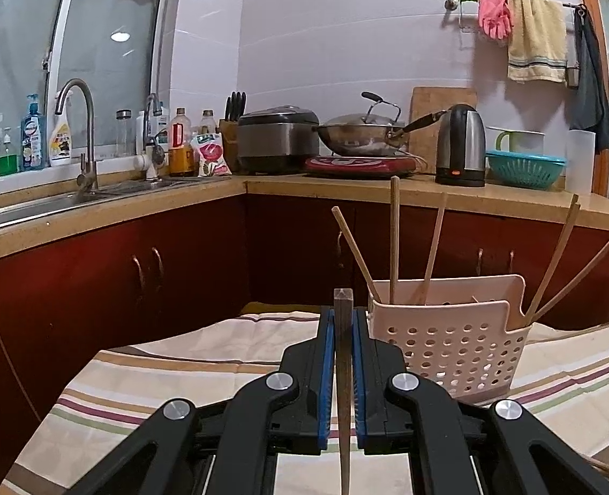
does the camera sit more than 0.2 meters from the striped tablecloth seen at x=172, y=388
Yes.
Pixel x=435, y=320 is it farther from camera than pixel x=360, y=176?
No.
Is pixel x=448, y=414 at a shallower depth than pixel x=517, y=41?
Yes.
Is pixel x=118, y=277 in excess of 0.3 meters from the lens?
Yes.
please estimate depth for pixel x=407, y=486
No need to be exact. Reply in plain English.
0.23 meters from the camera.
